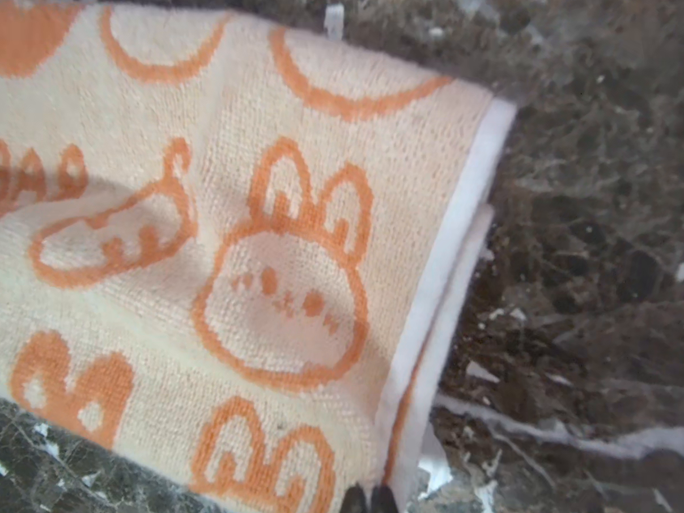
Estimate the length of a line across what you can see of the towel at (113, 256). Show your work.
Actual size ≈ 11.7 cm
Edges: (63, 427), (186, 10)
Apparent size = √((186 - 63)² + (427 - 10)²) = 435 px
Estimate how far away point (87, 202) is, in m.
0.12
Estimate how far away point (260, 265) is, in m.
0.10
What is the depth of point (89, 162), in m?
0.12
